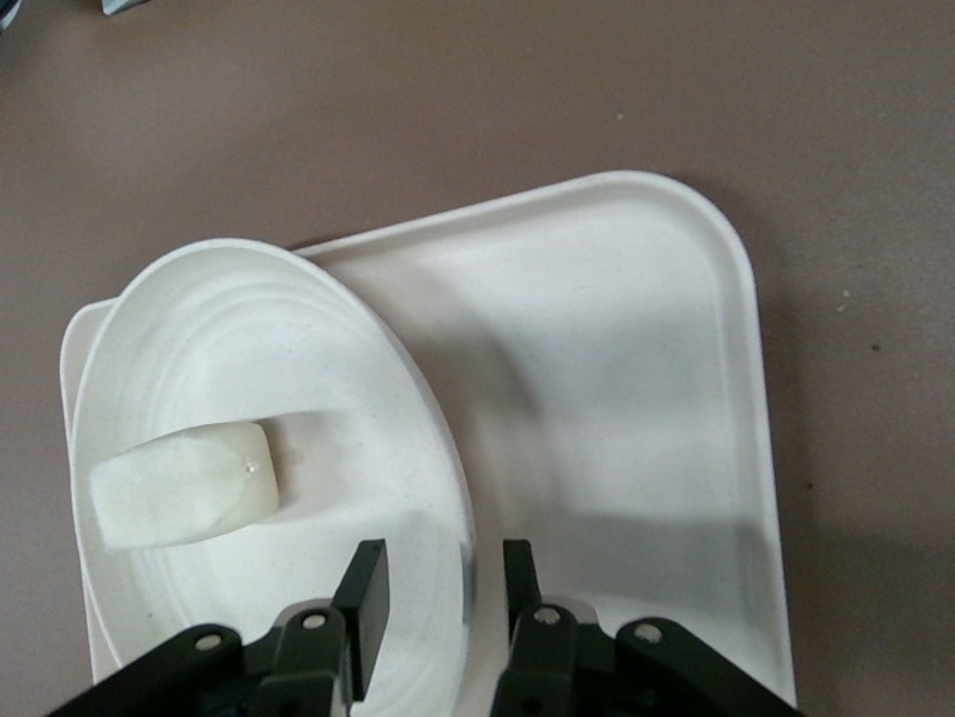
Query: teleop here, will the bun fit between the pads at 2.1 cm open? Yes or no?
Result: No.
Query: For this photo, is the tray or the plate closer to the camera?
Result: The tray.
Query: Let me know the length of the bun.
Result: 6.0 cm.
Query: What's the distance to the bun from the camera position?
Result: 18.0 cm.
